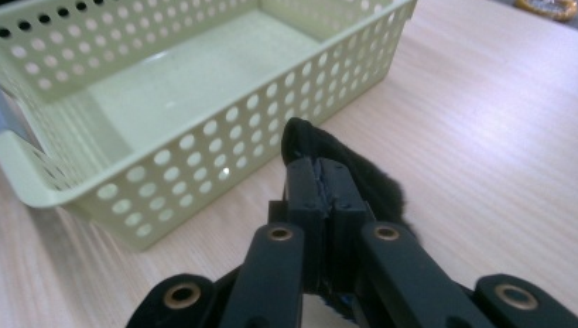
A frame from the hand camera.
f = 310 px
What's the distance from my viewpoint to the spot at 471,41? approx. 32.9 centimetres
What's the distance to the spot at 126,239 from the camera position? approx. 17.6 centimetres
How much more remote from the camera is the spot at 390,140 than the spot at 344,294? approx. 16.9 centimetres
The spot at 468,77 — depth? approx. 29.4 centimetres
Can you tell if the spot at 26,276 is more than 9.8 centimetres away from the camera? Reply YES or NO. YES
